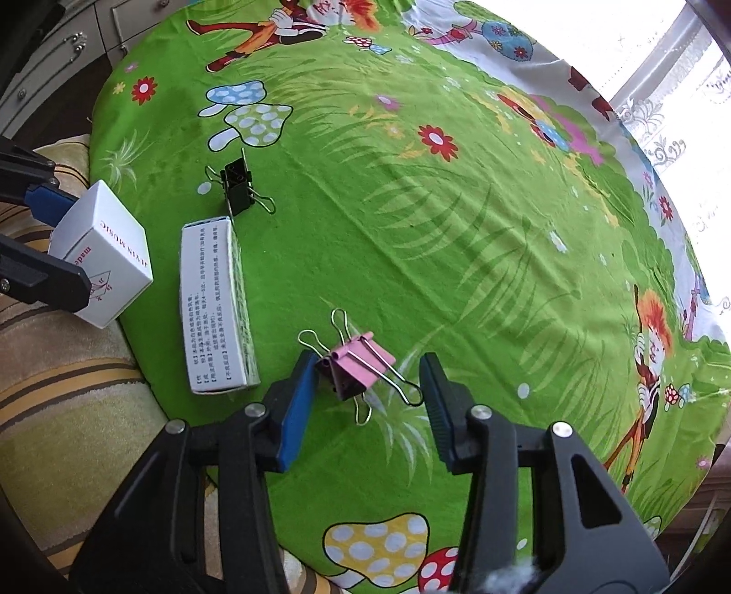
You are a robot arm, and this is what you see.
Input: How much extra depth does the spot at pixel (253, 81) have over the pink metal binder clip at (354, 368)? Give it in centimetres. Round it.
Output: 8
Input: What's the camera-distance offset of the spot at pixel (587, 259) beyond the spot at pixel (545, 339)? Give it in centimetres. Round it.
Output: 4
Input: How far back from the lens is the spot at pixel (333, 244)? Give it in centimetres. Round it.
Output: 15
